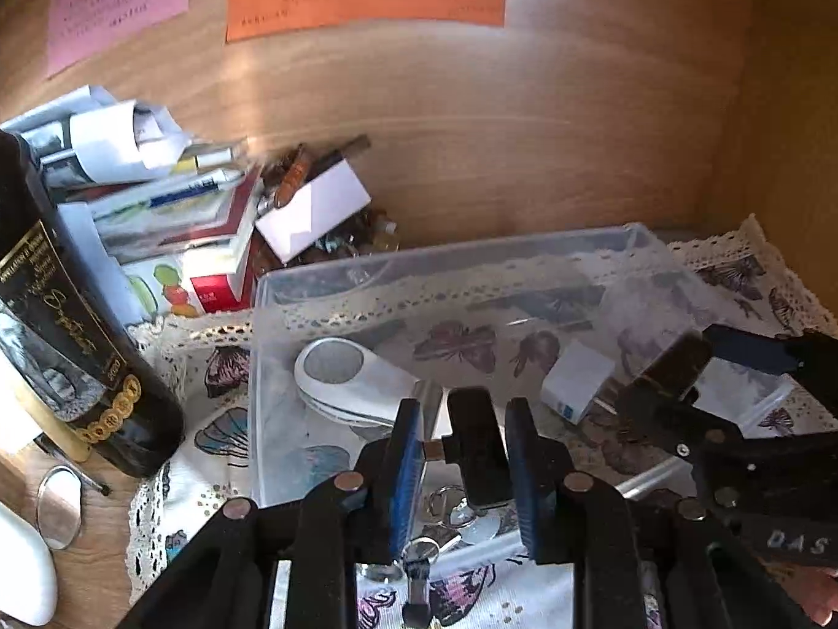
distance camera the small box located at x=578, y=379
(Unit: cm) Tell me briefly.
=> Estimated at 19.7 cm.
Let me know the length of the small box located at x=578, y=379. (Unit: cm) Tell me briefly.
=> Roughly 4.1 cm at its longest.
